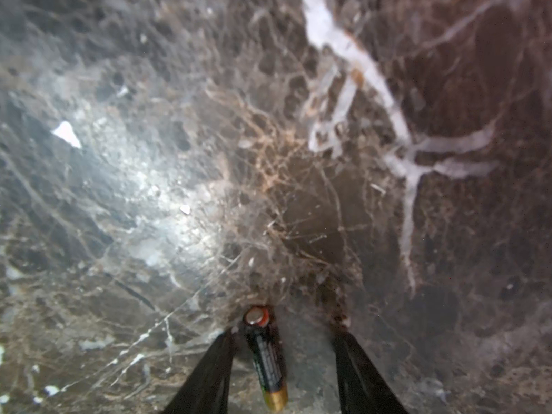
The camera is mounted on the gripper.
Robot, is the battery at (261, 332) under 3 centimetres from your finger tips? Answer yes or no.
yes
